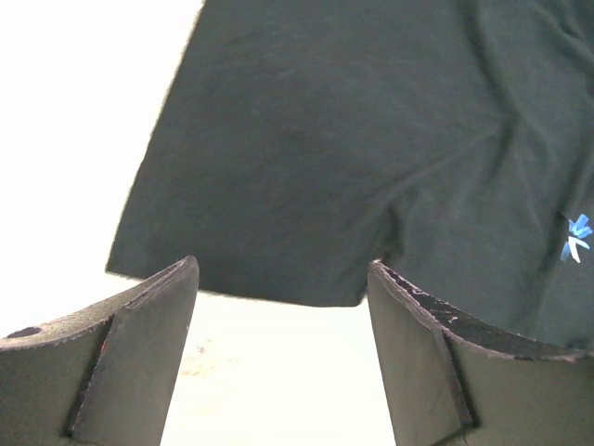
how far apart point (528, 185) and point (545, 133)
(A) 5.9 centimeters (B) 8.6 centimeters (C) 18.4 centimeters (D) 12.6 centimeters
(A) 5.9 centimeters
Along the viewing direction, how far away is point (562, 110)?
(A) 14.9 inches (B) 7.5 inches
(A) 14.9 inches
